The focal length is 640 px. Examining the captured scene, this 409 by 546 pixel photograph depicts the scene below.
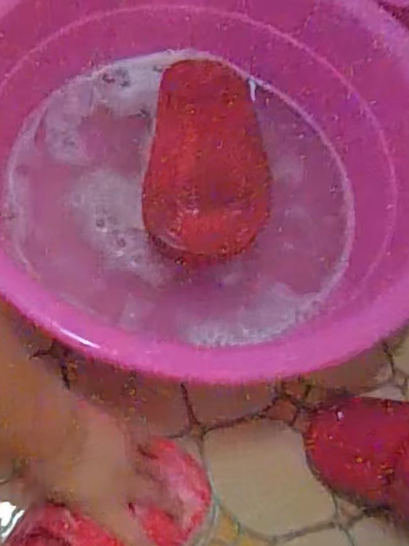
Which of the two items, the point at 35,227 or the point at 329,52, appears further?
the point at 329,52

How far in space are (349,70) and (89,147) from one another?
0.943 ft

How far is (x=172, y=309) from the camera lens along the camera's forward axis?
0.59 m

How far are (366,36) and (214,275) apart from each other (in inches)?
11.69

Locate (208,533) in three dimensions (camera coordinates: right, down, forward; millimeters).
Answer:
(1, 221, 549)

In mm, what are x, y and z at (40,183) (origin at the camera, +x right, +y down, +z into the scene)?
(-162, -88, 609)

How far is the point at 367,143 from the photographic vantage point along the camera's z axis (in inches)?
28.98

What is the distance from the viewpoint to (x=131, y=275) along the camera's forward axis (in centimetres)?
59.4

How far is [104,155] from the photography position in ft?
2.09

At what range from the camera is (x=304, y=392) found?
0.61 meters

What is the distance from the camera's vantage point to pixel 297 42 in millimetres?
683

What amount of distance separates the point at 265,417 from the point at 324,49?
38.2cm

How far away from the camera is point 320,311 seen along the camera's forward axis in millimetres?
612

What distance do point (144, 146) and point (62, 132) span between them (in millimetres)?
87

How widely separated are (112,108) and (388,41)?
0.29m

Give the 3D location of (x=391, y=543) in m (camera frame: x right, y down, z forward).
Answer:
(0.154, 0.227, 0.559)

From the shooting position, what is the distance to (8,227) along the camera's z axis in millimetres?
586

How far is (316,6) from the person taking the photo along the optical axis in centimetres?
65.4

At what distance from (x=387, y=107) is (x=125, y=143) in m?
0.29

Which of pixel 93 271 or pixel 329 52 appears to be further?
pixel 329 52

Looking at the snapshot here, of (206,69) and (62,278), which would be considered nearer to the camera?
(62,278)
